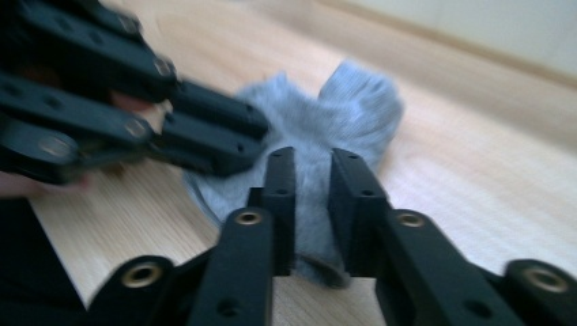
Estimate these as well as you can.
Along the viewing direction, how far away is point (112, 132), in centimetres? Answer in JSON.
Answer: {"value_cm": 9.6}
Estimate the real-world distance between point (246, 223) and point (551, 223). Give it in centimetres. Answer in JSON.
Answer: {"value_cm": 11.9}
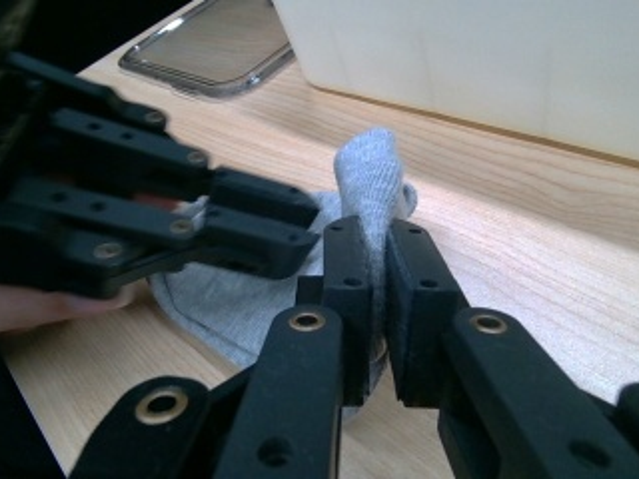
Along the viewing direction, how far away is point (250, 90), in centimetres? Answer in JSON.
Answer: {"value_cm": 30.8}
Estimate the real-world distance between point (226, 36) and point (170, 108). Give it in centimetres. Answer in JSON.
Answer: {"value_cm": 10.3}
